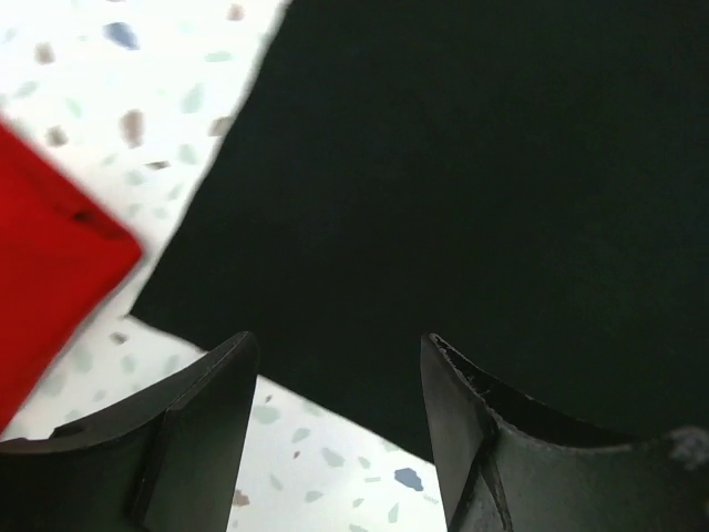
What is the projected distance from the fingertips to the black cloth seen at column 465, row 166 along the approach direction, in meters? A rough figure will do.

About 0.13 meters.

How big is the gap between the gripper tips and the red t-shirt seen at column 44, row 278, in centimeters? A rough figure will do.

I'd put it at 21 centimeters.

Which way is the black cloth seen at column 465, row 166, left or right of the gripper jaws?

I'm going with right.

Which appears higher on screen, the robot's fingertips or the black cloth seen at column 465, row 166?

The black cloth seen at column 465, row 166 is higher in the frame.

